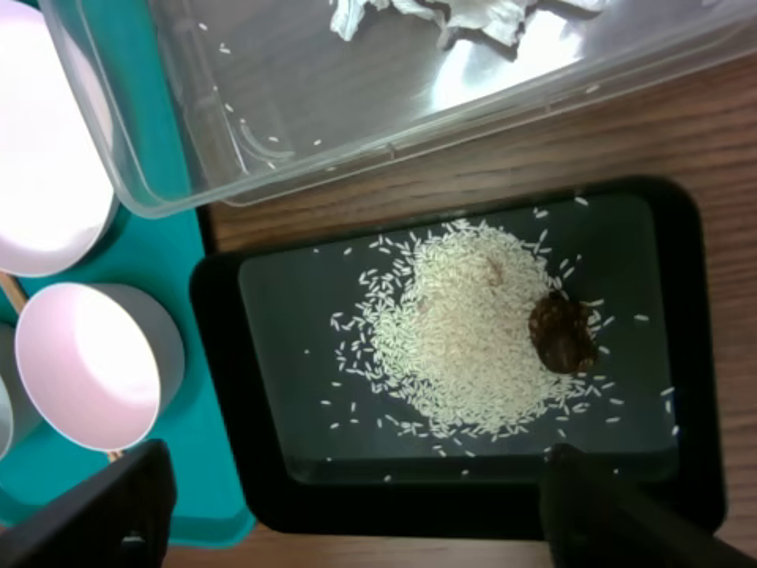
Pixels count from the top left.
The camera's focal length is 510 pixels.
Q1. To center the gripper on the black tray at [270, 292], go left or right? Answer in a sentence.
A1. To center on the black tray at [270, 292], the arm must translate left.

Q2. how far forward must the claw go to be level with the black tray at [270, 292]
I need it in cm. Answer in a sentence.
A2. Looking down the gripper's axis, the fingertips are behind the black tray at [270, 292] by 23.2 cm.

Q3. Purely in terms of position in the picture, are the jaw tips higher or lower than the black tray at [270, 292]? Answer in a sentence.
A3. The jaw tips are lower in the picture.

